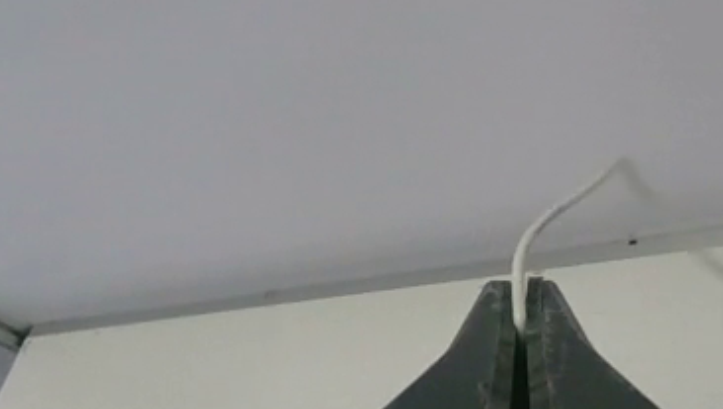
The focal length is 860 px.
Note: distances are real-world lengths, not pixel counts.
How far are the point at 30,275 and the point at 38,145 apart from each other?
277 millimetres

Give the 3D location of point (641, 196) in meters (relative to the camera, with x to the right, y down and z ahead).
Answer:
(0.225, -0.006, 0.658)

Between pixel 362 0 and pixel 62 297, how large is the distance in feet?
2.092

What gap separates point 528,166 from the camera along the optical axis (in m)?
0.658

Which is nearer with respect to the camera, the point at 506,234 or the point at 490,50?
the point at 490,50

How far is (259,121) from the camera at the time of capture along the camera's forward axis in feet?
2.262

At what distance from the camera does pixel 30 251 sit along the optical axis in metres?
0.966

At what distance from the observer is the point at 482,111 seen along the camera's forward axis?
0.615 meters

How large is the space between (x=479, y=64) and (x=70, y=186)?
43.0 centimetres

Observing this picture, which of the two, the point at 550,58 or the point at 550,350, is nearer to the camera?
the point at 550,350

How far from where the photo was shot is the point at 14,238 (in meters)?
0.944

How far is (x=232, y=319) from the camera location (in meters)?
0.933

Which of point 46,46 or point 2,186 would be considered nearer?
point 46,46

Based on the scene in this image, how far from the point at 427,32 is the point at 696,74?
18.0 cm

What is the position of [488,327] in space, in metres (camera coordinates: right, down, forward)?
(0.018, 0.017, 0.116)

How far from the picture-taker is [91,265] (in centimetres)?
96.7

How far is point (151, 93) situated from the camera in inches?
27.13

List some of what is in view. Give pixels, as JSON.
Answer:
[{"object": "white cable", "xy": [520, 265]}]
